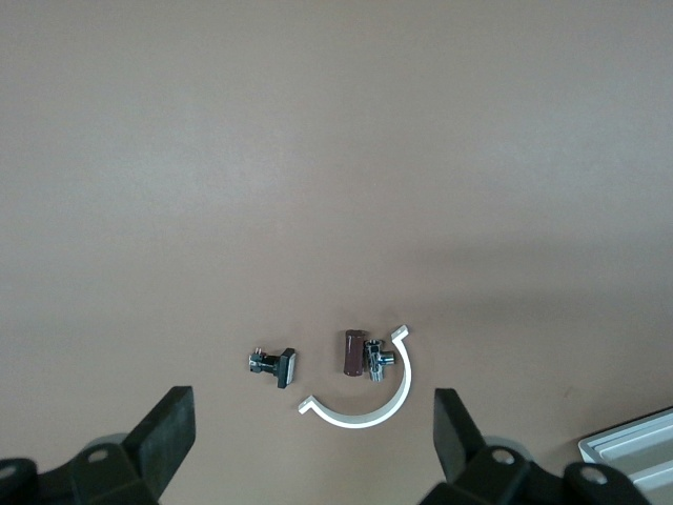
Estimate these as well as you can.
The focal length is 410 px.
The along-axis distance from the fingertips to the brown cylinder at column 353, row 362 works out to 40.6 cm.
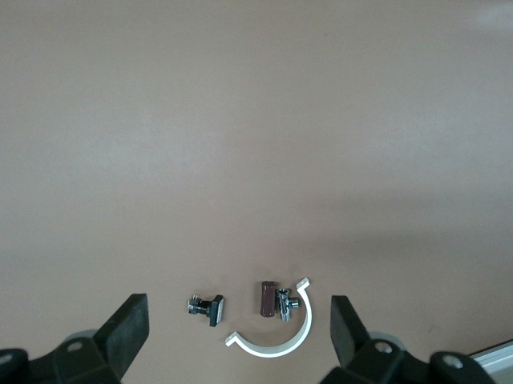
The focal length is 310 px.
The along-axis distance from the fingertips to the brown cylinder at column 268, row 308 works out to 40.0 cm.
